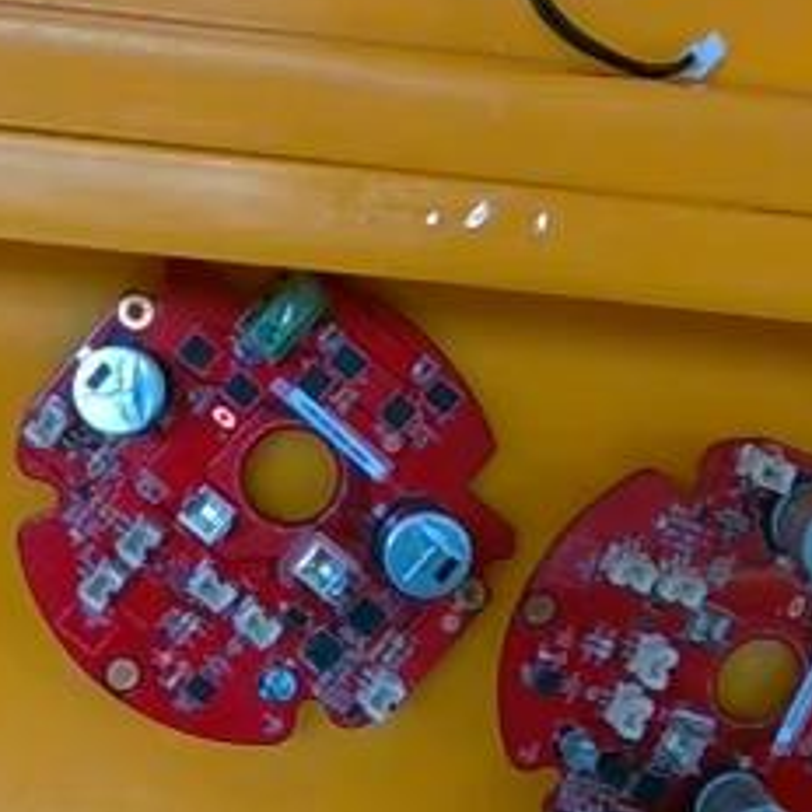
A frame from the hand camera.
Is the round red circuit board near (148, 554) thinner than 170 mm in width?
A. Yes
B. No
A

Which direction must the round red circuit board near (148, 554) be moved, horizontally, to be centred in the photograph?
A. right
B. left
A

